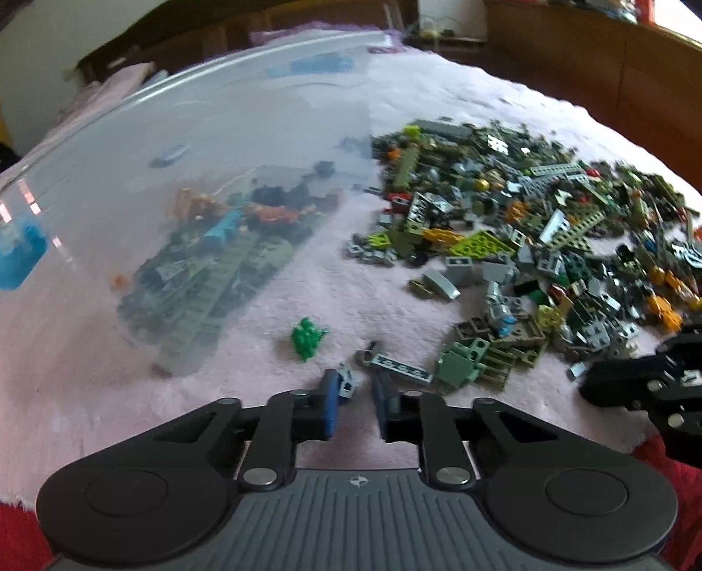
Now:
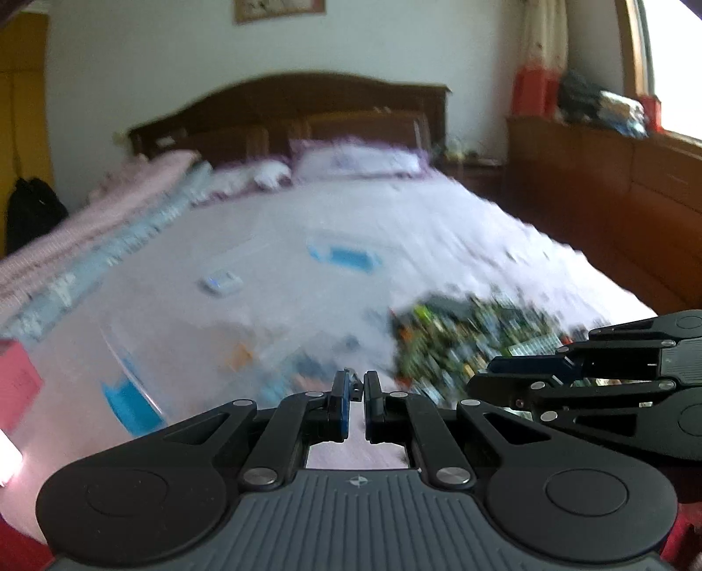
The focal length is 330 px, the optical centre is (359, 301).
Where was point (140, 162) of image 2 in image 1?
[92, 87]
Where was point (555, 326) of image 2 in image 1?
[573, 157]
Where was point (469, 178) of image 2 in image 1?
[447, 53]
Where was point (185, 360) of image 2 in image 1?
[125, 232]
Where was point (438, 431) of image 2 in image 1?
on the gripper
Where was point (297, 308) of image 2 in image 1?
[258, 152]
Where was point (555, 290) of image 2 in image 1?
[563, 130]
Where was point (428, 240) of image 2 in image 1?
[409, 89]
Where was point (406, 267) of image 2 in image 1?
[386, 107]
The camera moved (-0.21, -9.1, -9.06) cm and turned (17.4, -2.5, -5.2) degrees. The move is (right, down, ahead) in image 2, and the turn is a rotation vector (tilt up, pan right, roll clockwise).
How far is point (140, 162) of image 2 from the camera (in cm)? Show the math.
In image 1: (92, 87)
Lens distortion: too large to triangulate
Depth by eye ≈ 156.6 cm
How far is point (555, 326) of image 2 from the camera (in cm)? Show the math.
In image 1: (573, 157)
Lens distortion: too large to triangulate
Depth by eye ≈ 43.3 cm
